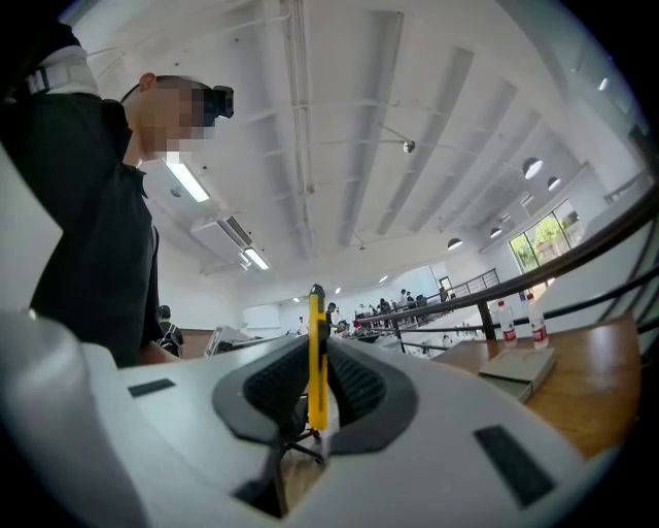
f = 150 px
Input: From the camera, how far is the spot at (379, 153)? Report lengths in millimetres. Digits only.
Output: 2343
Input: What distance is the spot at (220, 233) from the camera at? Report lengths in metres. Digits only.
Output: 2.29
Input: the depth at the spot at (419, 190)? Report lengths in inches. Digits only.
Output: 144
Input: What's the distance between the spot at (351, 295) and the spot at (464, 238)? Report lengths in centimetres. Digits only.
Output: 561
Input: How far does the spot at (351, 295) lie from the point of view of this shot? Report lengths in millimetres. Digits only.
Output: 5919
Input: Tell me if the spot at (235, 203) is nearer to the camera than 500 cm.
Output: yes
